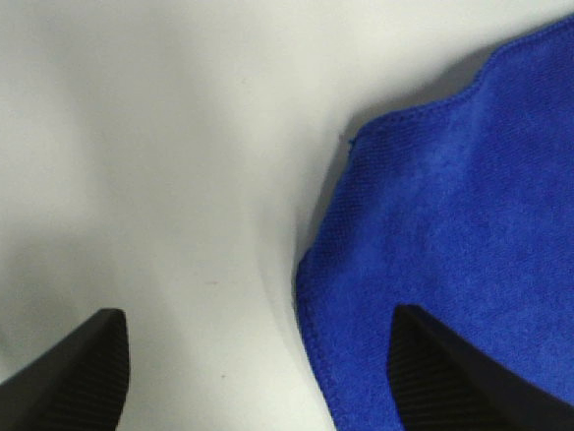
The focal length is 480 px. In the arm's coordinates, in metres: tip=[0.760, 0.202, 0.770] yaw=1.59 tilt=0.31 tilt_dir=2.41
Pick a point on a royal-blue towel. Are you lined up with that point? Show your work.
Royal-blue towel: pixel (448, 220)
Where the gripper would land: (227, 293)
Error right in the picture: about 0.077 m
Error up in the picture: about 0.025 m
Picture right, in the arm's axes = (cos(yaw), sin(yaw)) = (cos(1.59), sin(1.59)) = (-0.019, 1.000)
Picture up, in the arm's axes = (-sin(yaw), cos(yaw)) = (-1.000, -0.019)
Move = error right * picture right + error up * picture up = 0.077 * (-0.019, 1.000) + 0.025 * (-1.000, -0.019) = (-0.026, 0.077) m
Target = tip + move = (0.760, 0.202) + (-0.026, 0.077) = (0.734, 0.279) m
Distance to move = sqrt((-0.026)^2 + 0.077^2) = 0.081 m
Lined up (within 0.02 m)? 0.081 >= 0.02, so no
